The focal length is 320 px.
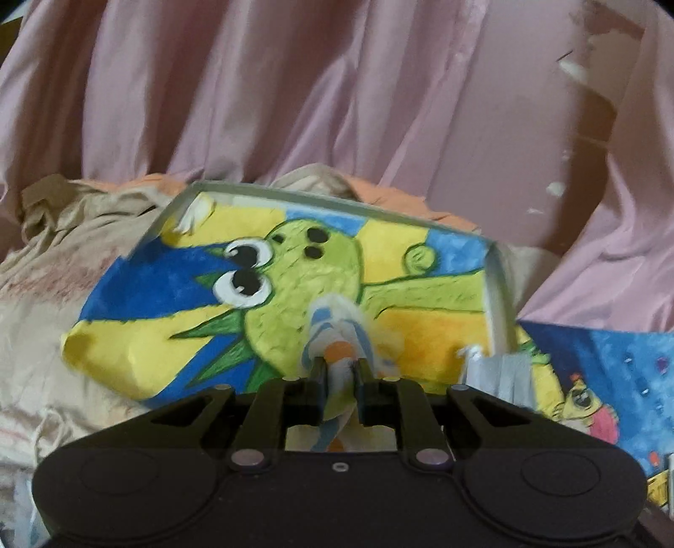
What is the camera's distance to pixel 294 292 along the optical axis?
29.3 centimetres

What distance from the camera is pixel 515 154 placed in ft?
1.221

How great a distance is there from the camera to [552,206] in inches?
15.81

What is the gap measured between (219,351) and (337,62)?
1.206 feet

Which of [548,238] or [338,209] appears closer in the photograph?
[338,209]

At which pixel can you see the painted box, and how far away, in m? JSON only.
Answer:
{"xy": [421, 261], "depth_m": 0.322}

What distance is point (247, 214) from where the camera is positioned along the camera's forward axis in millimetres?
348

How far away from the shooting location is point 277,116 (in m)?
0.337

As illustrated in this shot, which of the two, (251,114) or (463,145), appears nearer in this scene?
(251,114)

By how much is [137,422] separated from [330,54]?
421 millimetres

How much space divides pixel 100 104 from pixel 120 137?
2.23 inches

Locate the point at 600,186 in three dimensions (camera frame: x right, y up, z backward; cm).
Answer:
(39.4, 16.1, -33.9)

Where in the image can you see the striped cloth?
(333, 337)

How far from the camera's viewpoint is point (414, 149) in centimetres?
34.4

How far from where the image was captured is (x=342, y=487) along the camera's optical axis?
0.171ft

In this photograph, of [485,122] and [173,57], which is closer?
[173,57]

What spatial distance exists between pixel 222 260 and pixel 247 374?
13.0 centimetres

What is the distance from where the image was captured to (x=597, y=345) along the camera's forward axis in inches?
10.64

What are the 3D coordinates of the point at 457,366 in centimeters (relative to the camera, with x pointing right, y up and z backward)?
(10.1, -6.4, -25.6)
